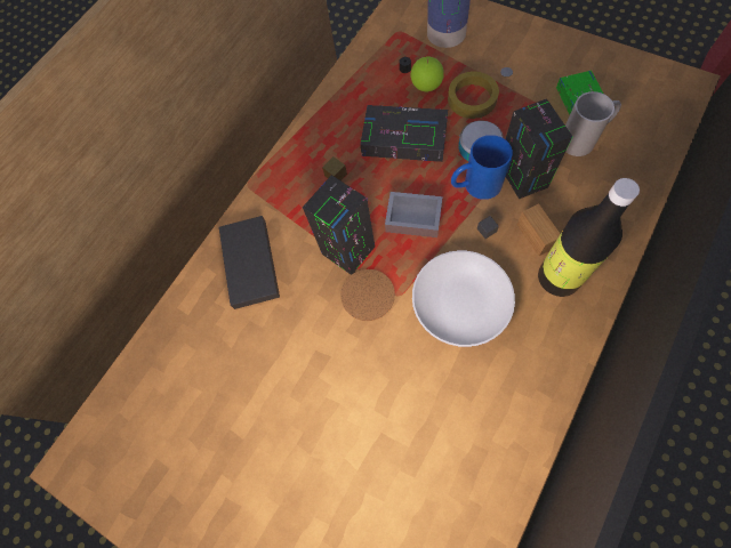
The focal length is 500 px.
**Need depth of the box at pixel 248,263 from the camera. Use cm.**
About 93cm

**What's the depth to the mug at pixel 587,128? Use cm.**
About 90cm

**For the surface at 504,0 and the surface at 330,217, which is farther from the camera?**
The surface at 504,0

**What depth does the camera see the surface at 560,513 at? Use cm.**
About 68cm

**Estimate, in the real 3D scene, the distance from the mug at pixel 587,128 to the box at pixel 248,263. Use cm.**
About 67cm

